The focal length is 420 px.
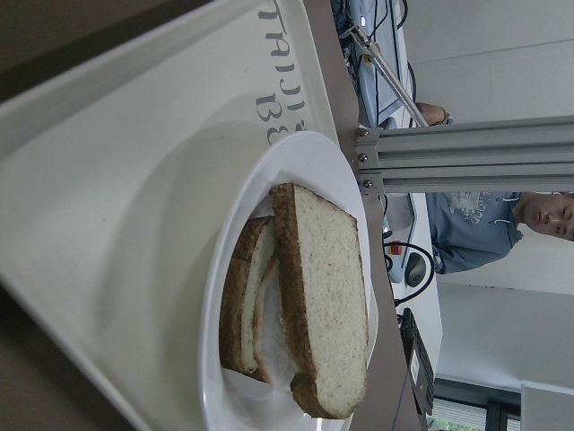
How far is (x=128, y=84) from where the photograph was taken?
0.182 metres

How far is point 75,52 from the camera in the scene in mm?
162

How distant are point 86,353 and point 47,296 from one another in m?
0.030

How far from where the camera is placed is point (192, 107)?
217 millimetres

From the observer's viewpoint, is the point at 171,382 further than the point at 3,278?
Yes

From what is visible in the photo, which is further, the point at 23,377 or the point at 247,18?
the point at 247,18

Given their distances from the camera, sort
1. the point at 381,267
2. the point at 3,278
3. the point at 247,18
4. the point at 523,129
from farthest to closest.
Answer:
the point at 381,267, the point at 523,129, the point at 247,18, the point at 3,278

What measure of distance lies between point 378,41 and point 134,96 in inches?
24.73

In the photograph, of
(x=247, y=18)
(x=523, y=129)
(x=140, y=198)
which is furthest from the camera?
(x=523, y=129)

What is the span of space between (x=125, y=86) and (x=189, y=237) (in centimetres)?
7.9

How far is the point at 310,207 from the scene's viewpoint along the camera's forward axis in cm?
24.6

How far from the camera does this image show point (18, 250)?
14.3cm

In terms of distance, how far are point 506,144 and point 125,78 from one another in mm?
313

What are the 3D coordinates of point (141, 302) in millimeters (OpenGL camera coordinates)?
(-67, -38, -190)

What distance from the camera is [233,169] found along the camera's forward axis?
249 mm

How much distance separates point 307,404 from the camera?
23.4 centimetres

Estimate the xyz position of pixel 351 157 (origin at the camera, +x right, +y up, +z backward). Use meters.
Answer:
(0.062, 0.058, -0.404)

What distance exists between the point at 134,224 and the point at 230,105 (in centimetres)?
9.8

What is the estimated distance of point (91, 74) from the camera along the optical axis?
15.9 centimetres

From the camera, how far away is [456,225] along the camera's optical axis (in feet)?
5.577

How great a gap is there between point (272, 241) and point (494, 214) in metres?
1.704

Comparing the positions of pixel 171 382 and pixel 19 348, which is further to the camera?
pixel 171 382

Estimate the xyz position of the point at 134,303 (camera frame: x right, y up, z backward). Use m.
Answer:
(-0.069, -0.038, -0.187)
